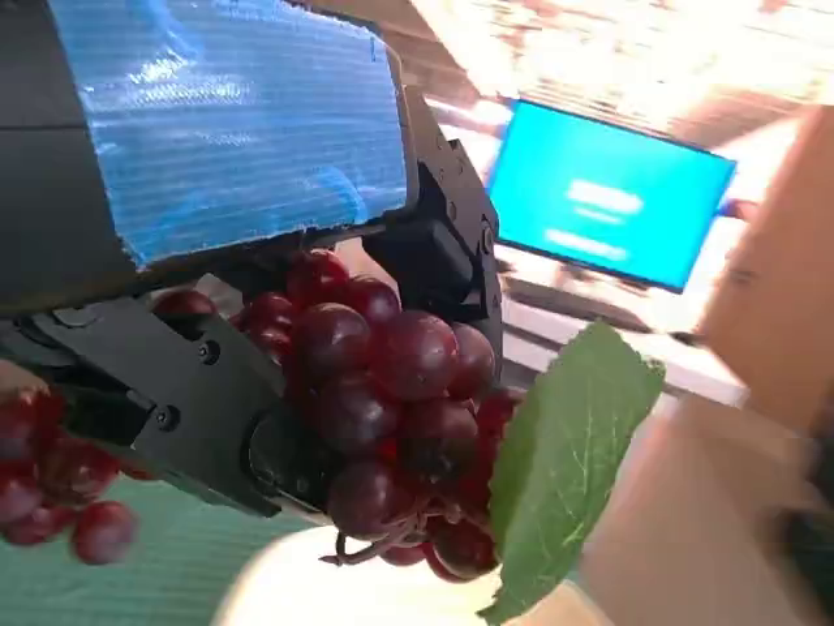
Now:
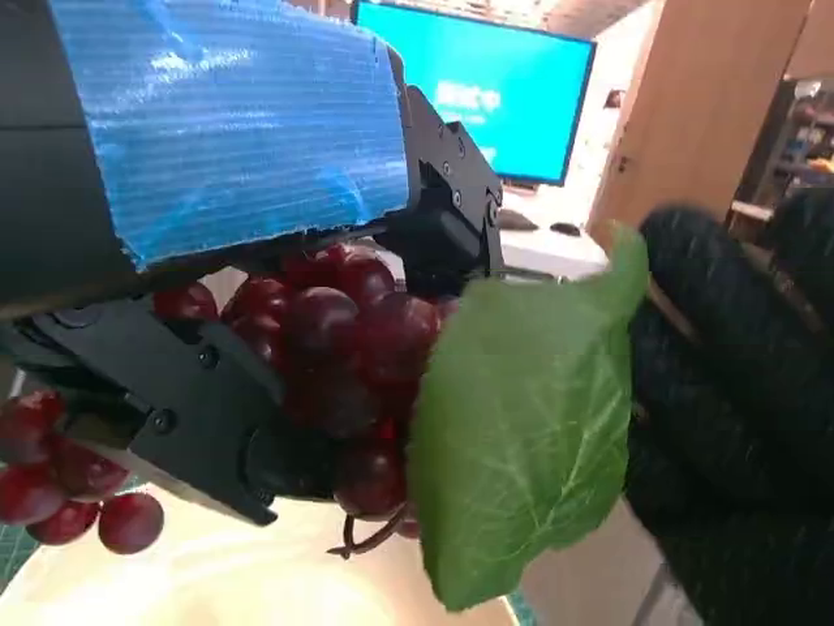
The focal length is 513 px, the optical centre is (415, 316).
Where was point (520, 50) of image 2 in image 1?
[660, 159]
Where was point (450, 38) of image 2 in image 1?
[592, 141]
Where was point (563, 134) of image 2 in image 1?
[693, 244]
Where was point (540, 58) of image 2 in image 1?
[679, 168]
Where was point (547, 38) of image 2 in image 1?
[690, 151]
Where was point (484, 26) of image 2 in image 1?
[627, 134]
